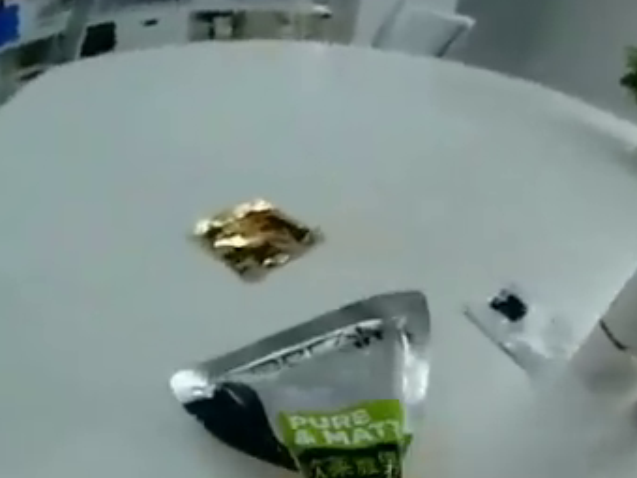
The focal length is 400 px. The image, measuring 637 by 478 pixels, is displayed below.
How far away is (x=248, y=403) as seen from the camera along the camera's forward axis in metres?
0.134

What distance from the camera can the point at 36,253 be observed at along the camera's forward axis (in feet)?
0.760

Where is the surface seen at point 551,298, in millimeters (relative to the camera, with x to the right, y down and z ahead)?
(168, 37, 249)

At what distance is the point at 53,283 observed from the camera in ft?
0.692

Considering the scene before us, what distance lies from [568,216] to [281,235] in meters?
0.302

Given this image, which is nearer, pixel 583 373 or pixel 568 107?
pixel 583 373

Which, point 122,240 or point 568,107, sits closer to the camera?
point 122,240

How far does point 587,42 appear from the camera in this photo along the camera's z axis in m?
1.986

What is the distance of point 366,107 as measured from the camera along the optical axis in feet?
1.675

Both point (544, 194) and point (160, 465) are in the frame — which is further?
point (544, 194)

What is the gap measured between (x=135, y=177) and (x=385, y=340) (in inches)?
10.54

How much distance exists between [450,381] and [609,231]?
1.059 feet

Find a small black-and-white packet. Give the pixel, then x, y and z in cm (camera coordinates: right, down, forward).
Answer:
(519, 321), at (12.8, 4.8, 22.6)

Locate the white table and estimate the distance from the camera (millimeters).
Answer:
(47, 347), 174 millimeters

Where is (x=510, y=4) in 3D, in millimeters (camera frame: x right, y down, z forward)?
(1393, -1915, 2438)

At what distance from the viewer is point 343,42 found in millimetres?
2498

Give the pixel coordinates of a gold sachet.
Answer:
[253, 235]

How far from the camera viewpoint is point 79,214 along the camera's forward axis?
0.270 m

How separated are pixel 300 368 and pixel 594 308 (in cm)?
24.4

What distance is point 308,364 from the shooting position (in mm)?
142
